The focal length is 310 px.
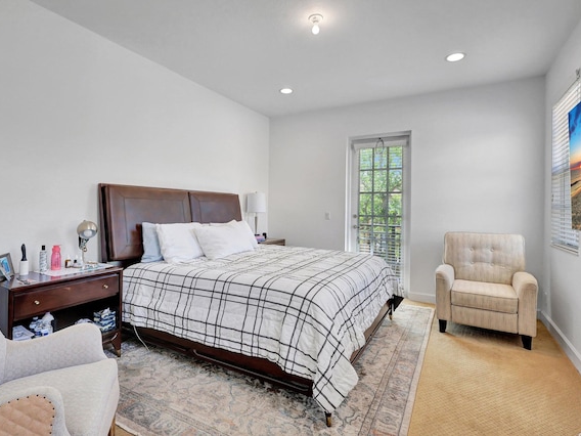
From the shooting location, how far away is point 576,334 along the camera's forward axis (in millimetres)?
2534

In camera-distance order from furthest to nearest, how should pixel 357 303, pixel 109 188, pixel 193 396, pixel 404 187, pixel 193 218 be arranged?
pixel 404 187 > pixel 193 218 > pixel 109 188 > pixel 357 303 > pixel 193 396

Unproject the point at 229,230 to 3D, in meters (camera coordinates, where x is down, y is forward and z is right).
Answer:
(0.14, 3.40, -0.67)

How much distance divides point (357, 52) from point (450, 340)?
2.84 metres

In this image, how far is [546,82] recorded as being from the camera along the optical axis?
350 cm

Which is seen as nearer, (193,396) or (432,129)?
(193,396)

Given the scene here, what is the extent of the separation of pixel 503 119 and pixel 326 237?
263cm

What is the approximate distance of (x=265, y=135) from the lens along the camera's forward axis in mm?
5154

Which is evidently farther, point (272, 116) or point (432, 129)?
point (272, 116)

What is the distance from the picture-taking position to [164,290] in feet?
7.99

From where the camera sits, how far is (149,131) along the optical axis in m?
3.26

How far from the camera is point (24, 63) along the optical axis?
227 cm

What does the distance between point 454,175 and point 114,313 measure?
3998 millimetres

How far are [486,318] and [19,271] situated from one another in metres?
3.80

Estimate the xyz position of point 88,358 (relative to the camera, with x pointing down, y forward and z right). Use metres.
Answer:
(0.66, 1.45, -0.95)

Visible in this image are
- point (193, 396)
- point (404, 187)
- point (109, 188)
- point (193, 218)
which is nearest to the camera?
point (193, 396)

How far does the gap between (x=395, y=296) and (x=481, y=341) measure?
2.72ft

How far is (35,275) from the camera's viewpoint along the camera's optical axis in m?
2.14

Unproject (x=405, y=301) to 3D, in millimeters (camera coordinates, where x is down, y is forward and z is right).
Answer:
(1095, 4177, 1506)

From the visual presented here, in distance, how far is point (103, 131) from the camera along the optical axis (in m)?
2.84

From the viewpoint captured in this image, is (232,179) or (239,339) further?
(232,179)

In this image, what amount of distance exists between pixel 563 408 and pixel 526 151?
2.75 meters

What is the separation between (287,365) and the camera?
6.03 feet
